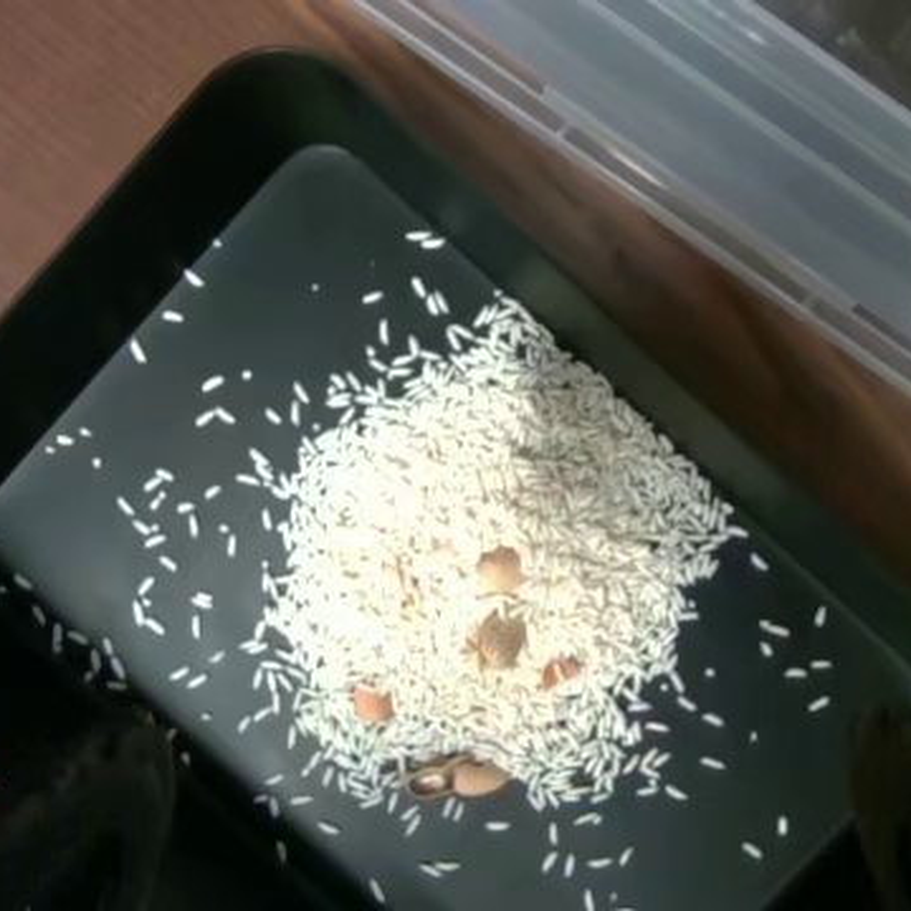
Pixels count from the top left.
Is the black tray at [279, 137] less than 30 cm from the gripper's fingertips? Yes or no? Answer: Yes.
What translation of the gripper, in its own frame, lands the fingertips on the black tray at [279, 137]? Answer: 6.1 cm to the left, 5.2 cm up, 17.2 cm forward.
